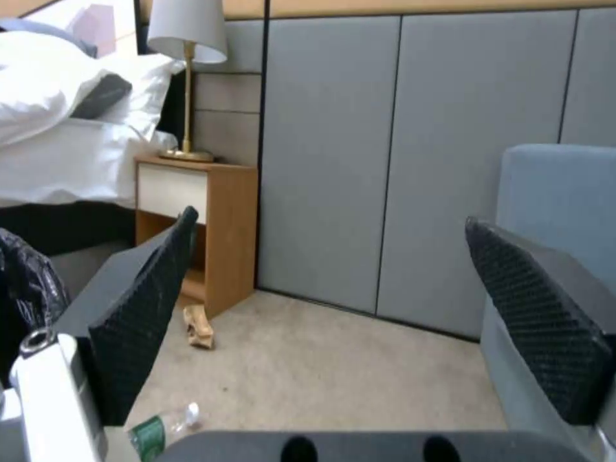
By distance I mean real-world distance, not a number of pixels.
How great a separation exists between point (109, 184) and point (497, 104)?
4.625 ft

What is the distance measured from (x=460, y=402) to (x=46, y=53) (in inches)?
59.32

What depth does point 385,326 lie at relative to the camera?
1.27 m

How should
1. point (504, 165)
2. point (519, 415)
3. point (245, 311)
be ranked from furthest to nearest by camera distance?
point (245, 311), point (504, 165), point (519, 415)

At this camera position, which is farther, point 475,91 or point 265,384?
point 475,91

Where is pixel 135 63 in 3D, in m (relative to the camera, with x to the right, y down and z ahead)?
(-0.741, -0.541, 1.354)

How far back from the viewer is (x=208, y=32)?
122.0 centimetres

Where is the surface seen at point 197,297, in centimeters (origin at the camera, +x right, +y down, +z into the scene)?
(-41.8, 18.9, 119.3)

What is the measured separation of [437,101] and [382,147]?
0.772 feet

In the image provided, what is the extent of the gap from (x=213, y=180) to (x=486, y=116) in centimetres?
99.8

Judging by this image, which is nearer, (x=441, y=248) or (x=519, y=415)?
(x=519, y=415)

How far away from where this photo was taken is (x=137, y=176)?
1.25 m

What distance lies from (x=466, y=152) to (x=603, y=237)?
17.63 inches

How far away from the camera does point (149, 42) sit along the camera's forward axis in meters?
1.26

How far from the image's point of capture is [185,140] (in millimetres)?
1307

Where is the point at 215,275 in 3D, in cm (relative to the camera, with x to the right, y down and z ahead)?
(-34.7, 12.7, 119.4)

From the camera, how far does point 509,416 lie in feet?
2.61

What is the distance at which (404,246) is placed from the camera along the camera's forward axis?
49.98 inches

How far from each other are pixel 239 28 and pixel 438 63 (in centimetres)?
84.5

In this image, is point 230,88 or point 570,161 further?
point 230,88

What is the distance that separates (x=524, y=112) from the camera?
3.592 feet

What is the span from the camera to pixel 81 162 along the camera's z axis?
1.04 meters

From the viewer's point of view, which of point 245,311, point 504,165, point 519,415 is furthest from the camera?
point 245,311
